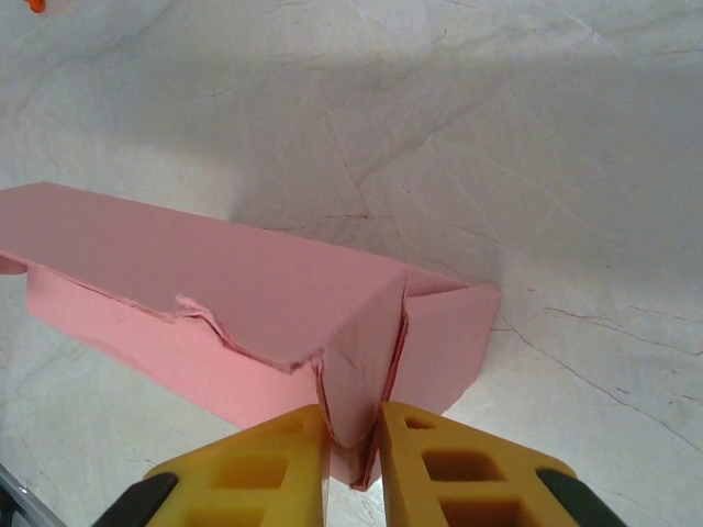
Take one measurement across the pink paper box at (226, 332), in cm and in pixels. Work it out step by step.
Actual span ≈ 5.0 cm
Opposite edges: (207, 409), (254, 228)
Apparent span = √((254 - 207)² + (409 - 228)²) = 187 px
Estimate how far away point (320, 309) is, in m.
0.082
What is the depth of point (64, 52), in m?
0.335
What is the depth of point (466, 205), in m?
0.184
